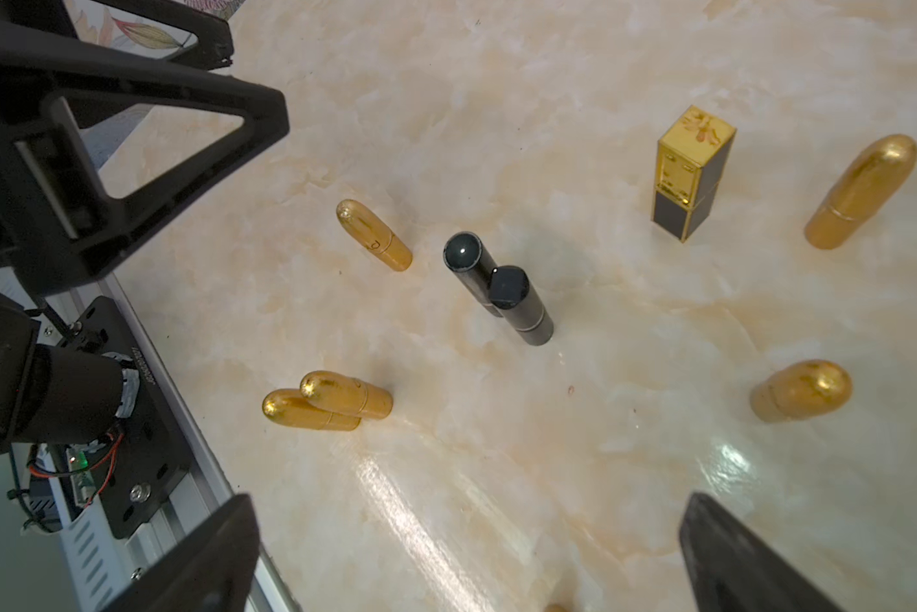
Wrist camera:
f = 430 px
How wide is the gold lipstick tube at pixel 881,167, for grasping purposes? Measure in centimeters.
2.2 cm
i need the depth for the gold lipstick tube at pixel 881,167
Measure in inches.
6.7 in
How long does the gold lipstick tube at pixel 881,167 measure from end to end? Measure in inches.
2.6 in
